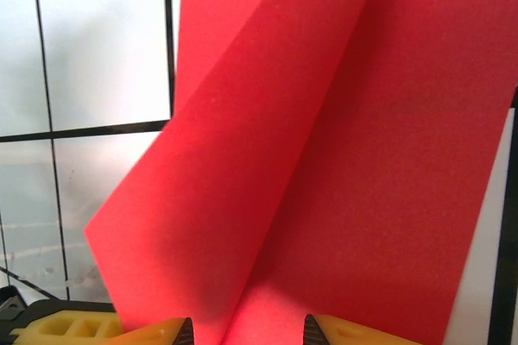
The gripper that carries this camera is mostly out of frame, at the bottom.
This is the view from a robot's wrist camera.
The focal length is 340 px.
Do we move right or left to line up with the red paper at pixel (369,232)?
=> Right.
